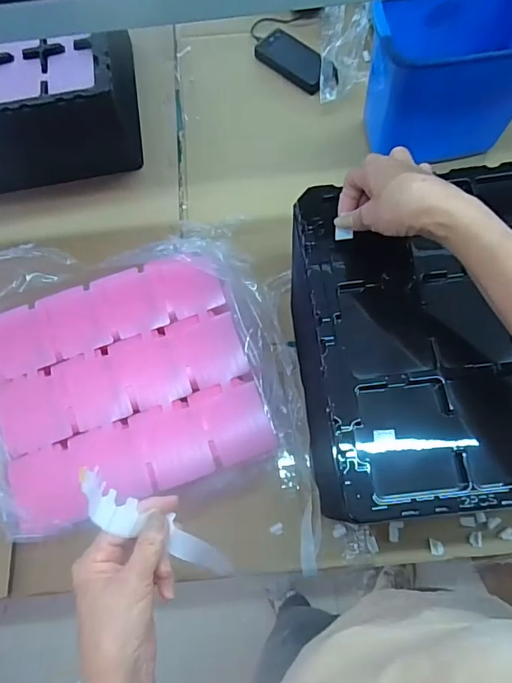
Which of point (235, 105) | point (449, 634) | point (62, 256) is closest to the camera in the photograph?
point (449, 634)

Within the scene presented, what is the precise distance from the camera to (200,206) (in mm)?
812

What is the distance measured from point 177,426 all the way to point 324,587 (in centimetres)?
88.4

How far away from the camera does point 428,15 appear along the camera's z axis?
0.697 meters

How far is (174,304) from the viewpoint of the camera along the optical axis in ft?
2.070

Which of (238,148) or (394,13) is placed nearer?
(394,13)

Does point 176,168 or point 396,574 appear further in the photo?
point 396,574

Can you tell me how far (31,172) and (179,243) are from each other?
1.034ft

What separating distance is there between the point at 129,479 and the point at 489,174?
1.768 feet

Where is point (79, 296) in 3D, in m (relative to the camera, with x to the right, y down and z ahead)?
(-0.252, -0.064, 0.642)

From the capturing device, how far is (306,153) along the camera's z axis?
840 mm

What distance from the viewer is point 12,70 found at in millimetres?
705

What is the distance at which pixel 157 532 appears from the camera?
14.59 inches

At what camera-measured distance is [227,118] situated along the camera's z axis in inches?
32.01

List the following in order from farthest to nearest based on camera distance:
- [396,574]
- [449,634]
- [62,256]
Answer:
[396,574]
[62,256]
[449,634]

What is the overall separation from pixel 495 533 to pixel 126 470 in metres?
0.490

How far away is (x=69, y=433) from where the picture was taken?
0.584 m

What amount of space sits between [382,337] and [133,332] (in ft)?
1.085

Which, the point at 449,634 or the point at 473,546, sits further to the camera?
the point at 473,546

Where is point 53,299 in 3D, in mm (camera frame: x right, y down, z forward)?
(-291, -61, 647)

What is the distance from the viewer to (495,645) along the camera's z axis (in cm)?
24.3

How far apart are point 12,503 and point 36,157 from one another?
0.533 meters

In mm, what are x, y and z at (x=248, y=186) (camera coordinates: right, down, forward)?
(-13, -284, 827)
